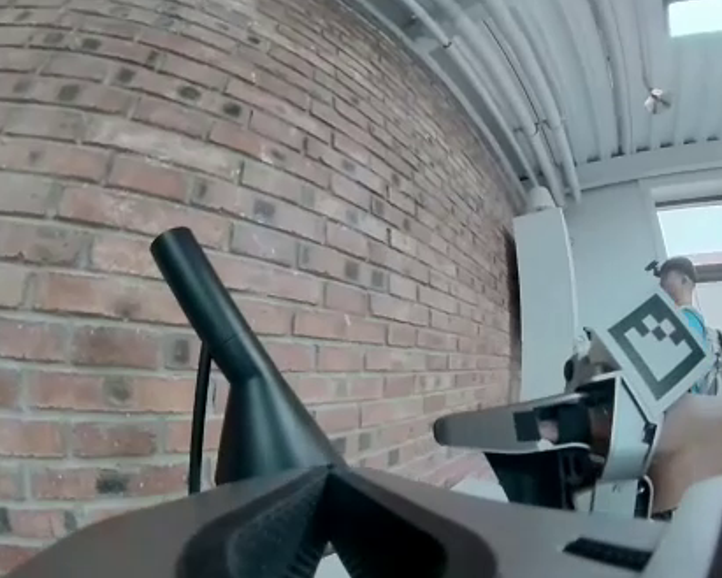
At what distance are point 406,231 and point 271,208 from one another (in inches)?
15.20

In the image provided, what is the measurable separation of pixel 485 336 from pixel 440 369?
0.404m

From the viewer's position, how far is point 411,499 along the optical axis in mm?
67

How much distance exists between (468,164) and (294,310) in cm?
114.1

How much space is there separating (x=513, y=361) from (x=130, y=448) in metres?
1.582

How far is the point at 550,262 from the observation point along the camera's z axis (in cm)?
121.5

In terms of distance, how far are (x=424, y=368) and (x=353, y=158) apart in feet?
1.796

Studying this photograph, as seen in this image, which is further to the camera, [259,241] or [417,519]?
[259,241]

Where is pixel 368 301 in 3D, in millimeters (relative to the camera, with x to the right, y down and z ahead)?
(15, 25, 564)

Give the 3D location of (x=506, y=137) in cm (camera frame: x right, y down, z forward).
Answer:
(93.7, -98.9, 157.5)

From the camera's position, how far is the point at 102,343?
0.741ft

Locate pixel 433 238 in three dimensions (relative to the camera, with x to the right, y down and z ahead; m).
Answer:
(0.216, -0.156, 0.810)

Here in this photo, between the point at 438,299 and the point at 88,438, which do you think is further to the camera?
the point at 438,299

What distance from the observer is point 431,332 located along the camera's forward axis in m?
0.728

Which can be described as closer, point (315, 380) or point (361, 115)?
point (315, 380)

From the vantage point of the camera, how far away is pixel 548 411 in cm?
13.9

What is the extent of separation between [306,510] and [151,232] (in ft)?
1.224

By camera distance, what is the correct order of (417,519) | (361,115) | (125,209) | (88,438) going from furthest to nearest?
(361,115), (125,209), (88,438), (417,519)

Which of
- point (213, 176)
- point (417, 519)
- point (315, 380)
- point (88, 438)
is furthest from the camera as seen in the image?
point (315, 380)

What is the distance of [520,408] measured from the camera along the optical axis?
0.147 metres

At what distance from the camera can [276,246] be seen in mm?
429

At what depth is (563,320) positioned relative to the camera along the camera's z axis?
1120 millimetres

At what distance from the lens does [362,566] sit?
6.4 centimetres
